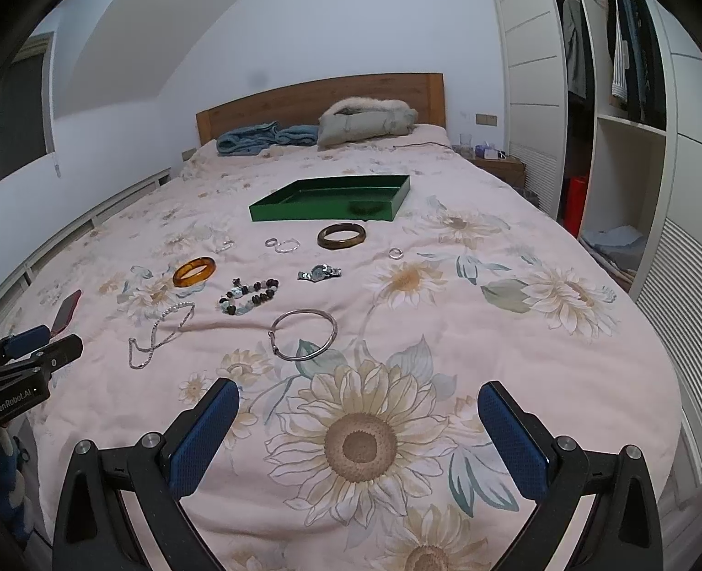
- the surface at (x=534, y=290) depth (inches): 10
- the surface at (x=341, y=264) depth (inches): 15
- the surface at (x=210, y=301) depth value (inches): 13
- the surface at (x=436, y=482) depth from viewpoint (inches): 5
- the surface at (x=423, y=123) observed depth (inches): 66
